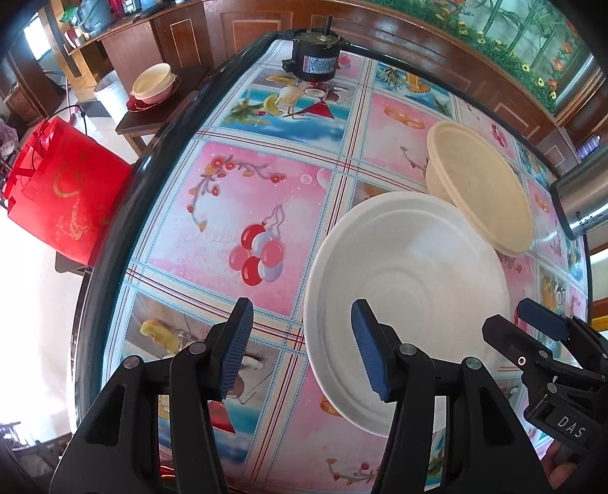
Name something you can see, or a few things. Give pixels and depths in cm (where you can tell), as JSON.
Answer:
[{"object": "white bowl", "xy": [410, 281], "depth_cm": 16.0}, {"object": "red bag", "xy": [64, 186]}, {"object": "steel container", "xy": [581, 201]}, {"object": "cream bowl", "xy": [483, 189], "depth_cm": 19.4}]

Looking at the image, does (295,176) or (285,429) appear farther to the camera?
(295,176)

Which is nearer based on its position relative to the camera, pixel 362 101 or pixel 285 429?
pixel 285 429

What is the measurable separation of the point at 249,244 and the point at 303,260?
0.04 m

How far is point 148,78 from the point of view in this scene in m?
0.47

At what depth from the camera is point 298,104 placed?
0.21 metres

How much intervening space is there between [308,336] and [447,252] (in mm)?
117

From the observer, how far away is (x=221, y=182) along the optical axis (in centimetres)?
17.7

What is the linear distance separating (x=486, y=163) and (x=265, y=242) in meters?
0.24

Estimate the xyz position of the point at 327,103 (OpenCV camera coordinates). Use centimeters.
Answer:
(2.7, -15.4, 21.4)

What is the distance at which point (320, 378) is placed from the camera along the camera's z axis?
92 millimetres

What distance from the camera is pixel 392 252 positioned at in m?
0.15

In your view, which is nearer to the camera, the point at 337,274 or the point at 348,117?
the point at 337,274

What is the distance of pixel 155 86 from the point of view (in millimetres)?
465

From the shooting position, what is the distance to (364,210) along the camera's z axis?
12.1 centimetres

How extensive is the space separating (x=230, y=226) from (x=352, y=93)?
205 mm

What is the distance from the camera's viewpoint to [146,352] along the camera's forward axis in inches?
5.30

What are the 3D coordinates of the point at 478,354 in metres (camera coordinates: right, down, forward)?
(0.121, 0.072, 0.114)
